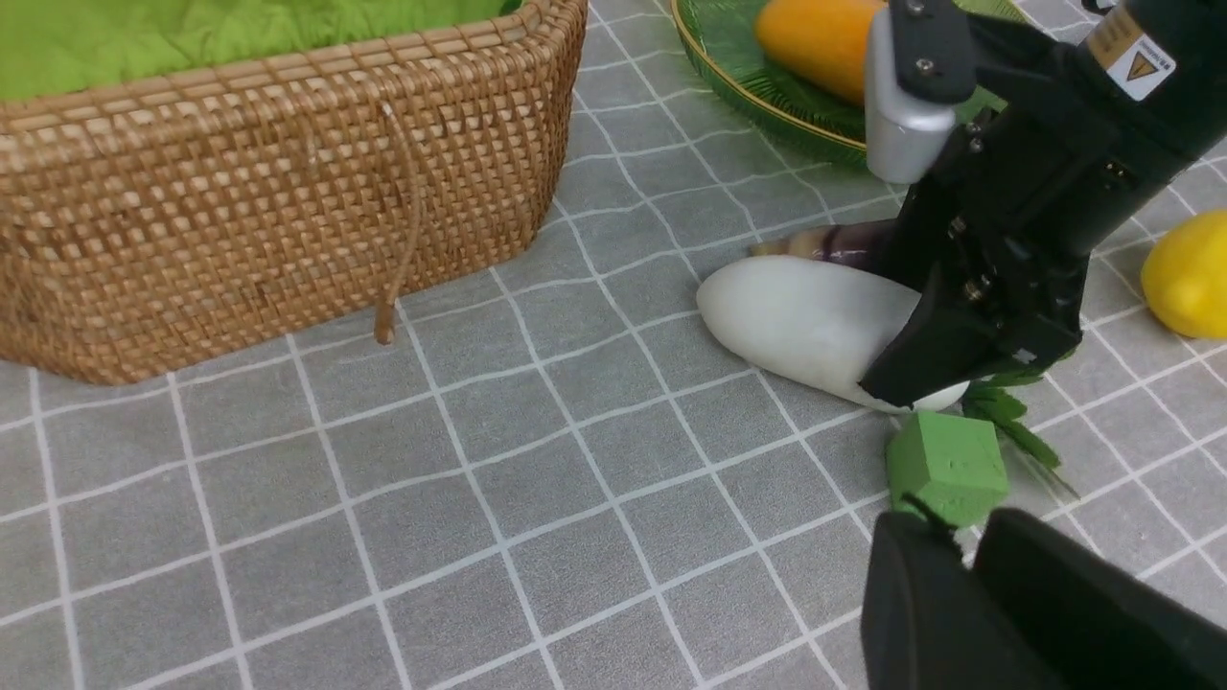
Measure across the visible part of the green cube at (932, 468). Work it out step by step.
Real span ~ 5.3 cm
Endpoints: (885, 462), (1008, 479)
Apparent span = sqrt((1008 - 885)**2 + (479 - 462)**2) = 124 px
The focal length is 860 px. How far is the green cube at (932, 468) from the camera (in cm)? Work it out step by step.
Depth = focal length * real span / apparent span = 860 * 5.3 / 124 = 36.8 cm
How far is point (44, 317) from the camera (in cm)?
32.3
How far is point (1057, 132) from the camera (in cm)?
28.0
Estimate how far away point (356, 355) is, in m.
0.38
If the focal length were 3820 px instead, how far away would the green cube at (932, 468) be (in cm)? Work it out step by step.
Depth = focal length * real span / apparent span = 3820 * 5.3 / 124 = 163.3 cm
